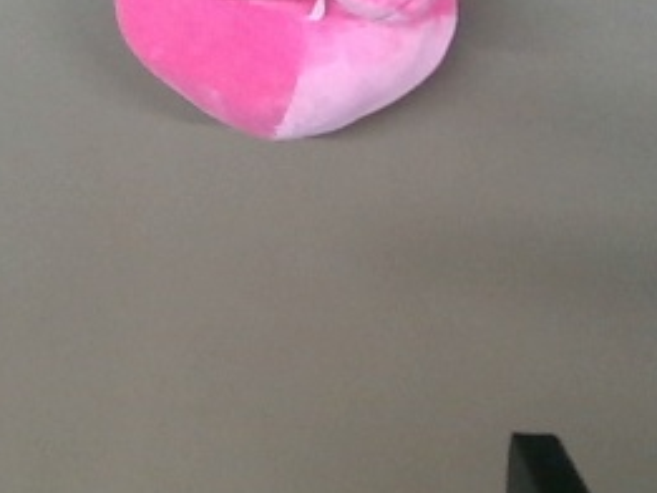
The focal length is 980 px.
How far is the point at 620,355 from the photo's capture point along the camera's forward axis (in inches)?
26.13

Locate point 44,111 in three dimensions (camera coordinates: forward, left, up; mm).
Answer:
(620, 185, 88)

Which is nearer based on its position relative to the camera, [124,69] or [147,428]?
[124,69]

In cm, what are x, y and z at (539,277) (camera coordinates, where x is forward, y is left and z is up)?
(64.9, -13.7, -1.9)

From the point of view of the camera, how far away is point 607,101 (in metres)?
0.615

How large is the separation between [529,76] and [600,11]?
0.192 feet

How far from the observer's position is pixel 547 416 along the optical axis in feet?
2.220

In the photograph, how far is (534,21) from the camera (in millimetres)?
601

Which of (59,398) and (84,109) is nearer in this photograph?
(84,109)

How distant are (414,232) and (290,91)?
18.2 centimetres

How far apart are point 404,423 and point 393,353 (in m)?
0.051

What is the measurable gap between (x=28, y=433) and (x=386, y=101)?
35.0cm

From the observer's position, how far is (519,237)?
2.104ft

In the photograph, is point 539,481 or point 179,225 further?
point 179,225

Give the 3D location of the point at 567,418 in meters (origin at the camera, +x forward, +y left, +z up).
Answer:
(0.677, -0.159, -0.113)

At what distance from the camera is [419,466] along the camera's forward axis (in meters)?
0.688

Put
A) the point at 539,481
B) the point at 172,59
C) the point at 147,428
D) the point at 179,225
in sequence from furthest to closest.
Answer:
the point at 147,428
the point at 179,225
the point at 172,59
the point at 539,481

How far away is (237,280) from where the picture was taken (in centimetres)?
65.1

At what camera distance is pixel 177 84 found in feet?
1.720

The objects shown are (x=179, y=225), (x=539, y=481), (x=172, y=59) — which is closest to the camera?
(x=539, y=481)

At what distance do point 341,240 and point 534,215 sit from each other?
4.95 inches

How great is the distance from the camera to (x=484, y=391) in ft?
2.205

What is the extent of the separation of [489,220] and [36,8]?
321 millimetres
